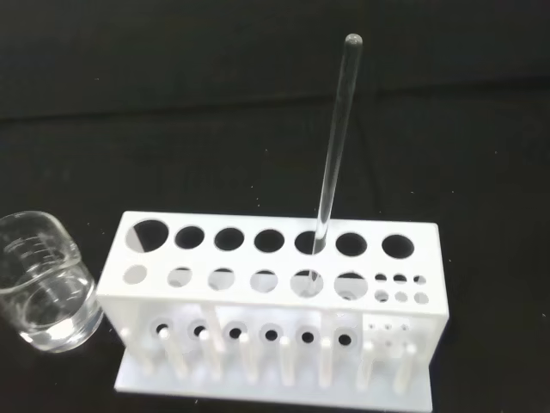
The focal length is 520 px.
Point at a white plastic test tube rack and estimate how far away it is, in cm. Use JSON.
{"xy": [215, 316], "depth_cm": 35.9}
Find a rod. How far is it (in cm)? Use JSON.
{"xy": [354, 42], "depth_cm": 23.0}
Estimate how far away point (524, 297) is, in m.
0.42
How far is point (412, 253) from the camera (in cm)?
35.8
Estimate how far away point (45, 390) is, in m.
0.40
